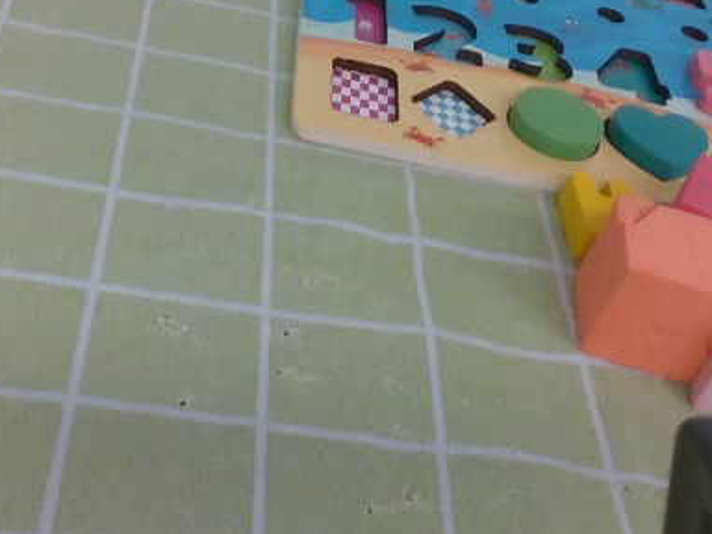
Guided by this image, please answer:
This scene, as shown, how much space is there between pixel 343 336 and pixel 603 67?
0.201 metres

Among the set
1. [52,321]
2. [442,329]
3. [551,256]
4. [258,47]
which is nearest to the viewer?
[52,321]

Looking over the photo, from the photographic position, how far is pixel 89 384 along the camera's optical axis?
27.9cm

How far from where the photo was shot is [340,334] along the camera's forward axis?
0.313 m

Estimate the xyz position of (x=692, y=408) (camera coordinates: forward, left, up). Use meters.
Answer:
(0.328, -0.096, -0.040)

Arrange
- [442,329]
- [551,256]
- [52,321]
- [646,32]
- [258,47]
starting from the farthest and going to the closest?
[646,32]
[258,47]
[551,256]
[442,329]
[52,321]

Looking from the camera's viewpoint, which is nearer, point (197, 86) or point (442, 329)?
point (442, 329)

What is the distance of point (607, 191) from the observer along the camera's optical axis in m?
0.380

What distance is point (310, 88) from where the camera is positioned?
38.7 cm

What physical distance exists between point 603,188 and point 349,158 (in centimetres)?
8.7

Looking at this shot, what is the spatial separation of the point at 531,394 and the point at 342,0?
0.627 ft

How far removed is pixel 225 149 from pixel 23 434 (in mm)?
126

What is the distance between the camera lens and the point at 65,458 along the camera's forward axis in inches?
10.34

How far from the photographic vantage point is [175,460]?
270 millimetres

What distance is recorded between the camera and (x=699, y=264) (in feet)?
1.045

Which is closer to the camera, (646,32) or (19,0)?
(19,0)

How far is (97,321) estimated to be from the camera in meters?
0.294

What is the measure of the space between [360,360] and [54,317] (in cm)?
8.2

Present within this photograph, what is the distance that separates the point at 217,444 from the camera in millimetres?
276

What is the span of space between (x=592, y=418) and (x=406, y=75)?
15.2 centimetres

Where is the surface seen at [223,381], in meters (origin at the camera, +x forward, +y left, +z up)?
(0.291, 0.034, -0.029)

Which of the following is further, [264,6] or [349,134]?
[264,6]

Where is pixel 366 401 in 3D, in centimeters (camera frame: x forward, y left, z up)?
(29.8, -0.3, -3.5)
